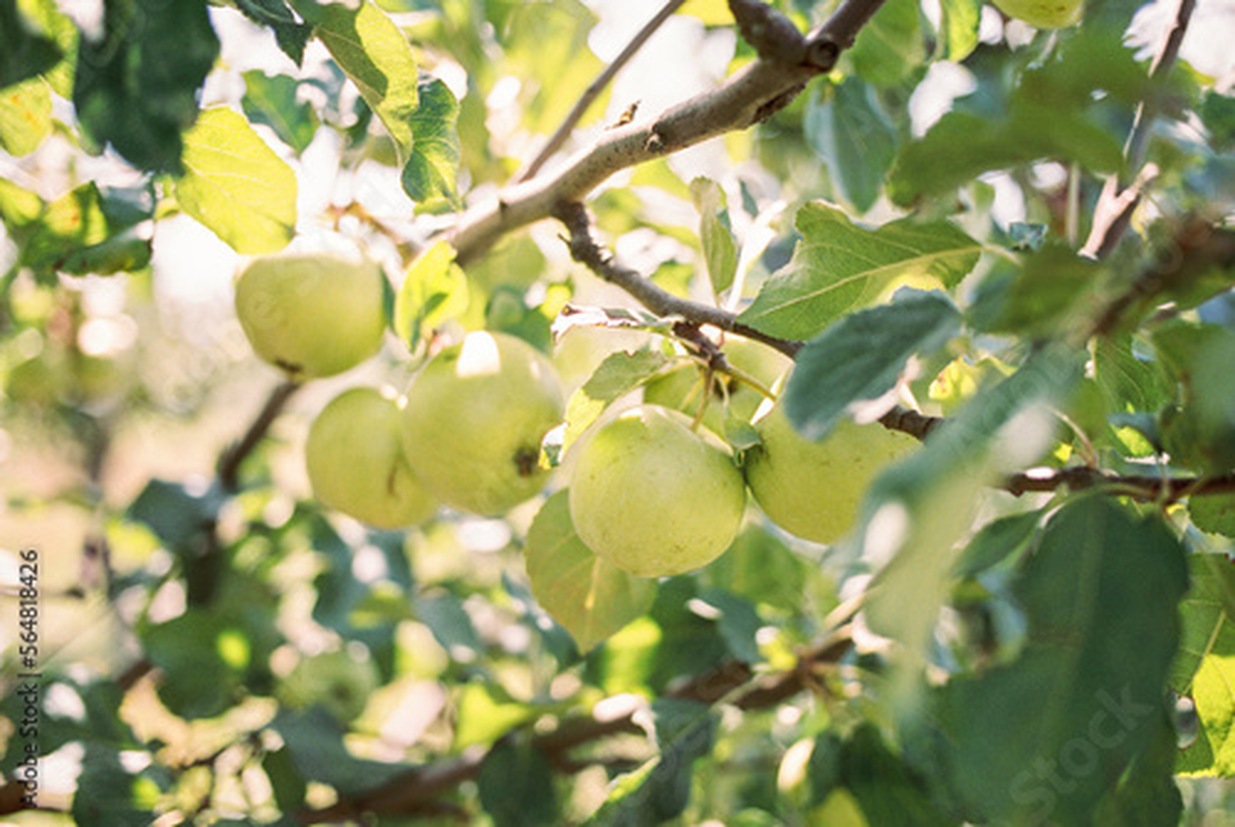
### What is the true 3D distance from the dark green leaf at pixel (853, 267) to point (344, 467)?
0.225 meters or so.

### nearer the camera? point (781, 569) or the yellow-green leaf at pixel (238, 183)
I'd say the yellow-green leaf at pixel (238, 183).

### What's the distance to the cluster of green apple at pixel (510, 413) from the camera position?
0.531 meters or so.

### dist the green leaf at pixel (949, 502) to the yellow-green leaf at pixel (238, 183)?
The distance is about 0.312 meters.

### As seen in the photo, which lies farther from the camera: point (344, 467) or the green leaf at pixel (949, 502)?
Point (344, 467), by depth.

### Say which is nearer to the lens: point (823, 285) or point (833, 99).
Point (823, 285) sits closer.

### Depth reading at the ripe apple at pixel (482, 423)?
The ripe apple at pixel (482, 423) sits about 0.526 meters away.

